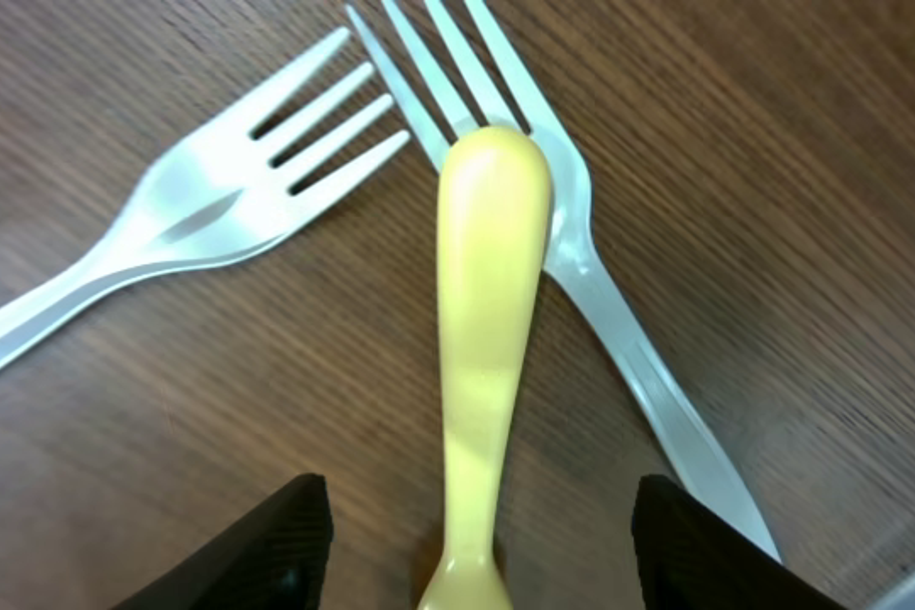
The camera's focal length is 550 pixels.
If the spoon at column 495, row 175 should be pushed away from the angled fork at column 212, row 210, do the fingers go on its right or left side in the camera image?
Left.
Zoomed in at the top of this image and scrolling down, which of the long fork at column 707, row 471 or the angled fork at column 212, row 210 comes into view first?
The angled fork.
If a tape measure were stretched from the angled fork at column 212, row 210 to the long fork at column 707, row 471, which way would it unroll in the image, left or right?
Right.
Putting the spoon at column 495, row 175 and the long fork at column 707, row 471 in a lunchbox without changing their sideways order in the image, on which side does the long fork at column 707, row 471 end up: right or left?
Right.
